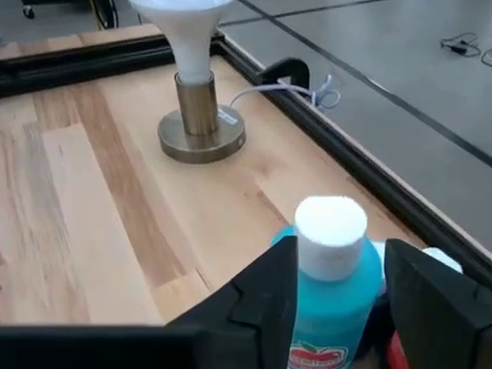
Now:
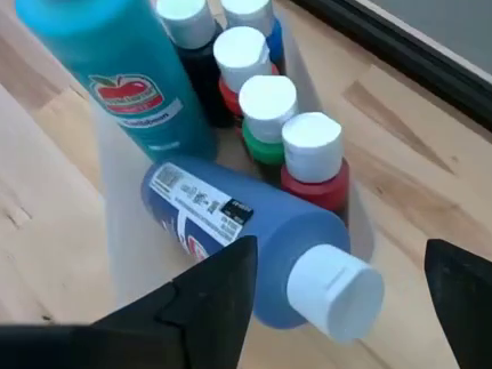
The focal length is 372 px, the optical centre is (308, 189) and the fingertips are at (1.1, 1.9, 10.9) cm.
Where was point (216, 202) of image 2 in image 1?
out of view
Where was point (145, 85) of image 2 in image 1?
[340, 354]
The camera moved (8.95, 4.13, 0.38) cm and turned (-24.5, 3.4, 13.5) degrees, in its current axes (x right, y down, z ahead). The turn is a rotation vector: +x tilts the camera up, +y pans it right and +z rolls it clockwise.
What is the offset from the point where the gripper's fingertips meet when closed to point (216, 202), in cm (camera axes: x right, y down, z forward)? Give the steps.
Same point in image 1: out of view, so can't triangulate
Depth by eye ≈ 16.1 cm
Right of the camera = (x - centre x) · depth / focal length = (216 - 308) · 16.1 / 372 = -4.0 cm
Down from the camera = (y - centre y) · depth / focal length = (202 - 189) · 16.1 / 372 = 0.6 cm
From the fingertips = (right, down, depth) - fingertips = (-4.0, 0.6, 16.1) - (1.1, 1.9, 10.9) = (-5.1, -1.3, 5.2) cm
Between the fingers? no
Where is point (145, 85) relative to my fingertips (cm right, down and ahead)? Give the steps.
Same point in image 1: (340, 354)
Lens distortion: small
With the camera's turn undone = (340, 354) rotated by (24.5, -3.4, -13.5) degrees = (332, 178)
Disparity in x = 332 - 145 = 187 px
Pixels from centre = 332 - 308 = 24 px
Depth = (focal length · move right - pixels from centre · move ahead) / disparity = (372 · 8.95 - 24 · 0.38) / 187 = (3329.4 - 9.12) / 187 = 3320.28 / 187 = 17.8 cm
Right of the camera = (x - centre x) · depth / focal length = (145 - 308) · 17.8 / 372 = -7.8 cm
Down from the camera = (y - centre y) · depth / focal length = (85 - 189) · 17.8 / 372 = -5.0 cm
From the fingertips = (right, down, depth) - fingertips = (-7.8, -5.0, 17.8) - (1.1, 1.9, 10.9) = (-8.9, -6.9, 6.9) cm
Between the fingers? no
